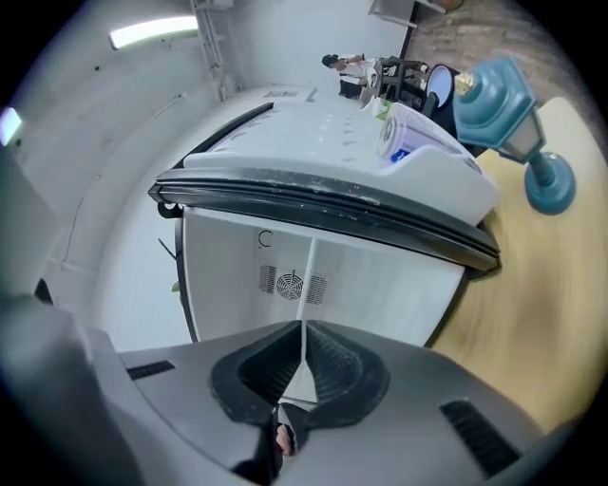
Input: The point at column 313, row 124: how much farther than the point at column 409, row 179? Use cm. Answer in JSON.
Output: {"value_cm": 11.2}
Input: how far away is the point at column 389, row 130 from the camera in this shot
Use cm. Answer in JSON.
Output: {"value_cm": 10.9}
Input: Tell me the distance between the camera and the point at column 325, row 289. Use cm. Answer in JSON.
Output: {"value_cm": 39.3}
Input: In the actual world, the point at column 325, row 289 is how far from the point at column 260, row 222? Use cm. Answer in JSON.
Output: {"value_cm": 29.2}
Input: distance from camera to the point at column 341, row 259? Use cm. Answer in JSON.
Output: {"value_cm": 36.7}
